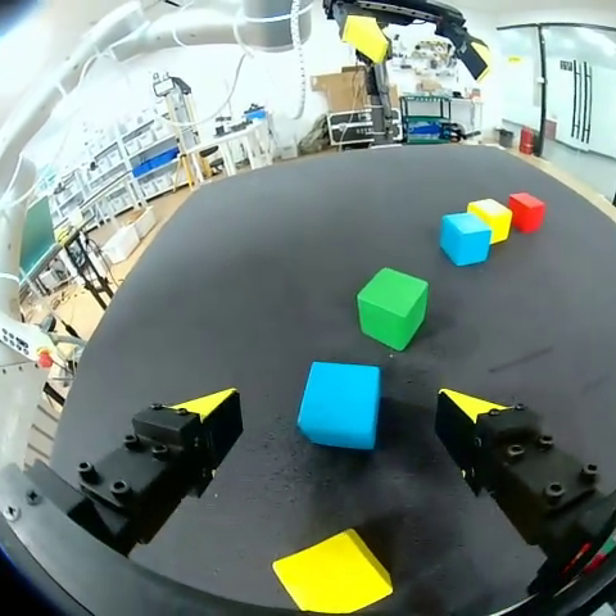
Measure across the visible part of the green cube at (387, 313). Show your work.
True size ≈ 4.2 cm
Edges: (373, 339), (408, 275)
Size in pixels = √((408 - 373)² + (339 - 275)²) = 73 px
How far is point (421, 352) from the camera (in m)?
0.149
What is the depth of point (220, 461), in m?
0.077
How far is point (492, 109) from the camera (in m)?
3.329
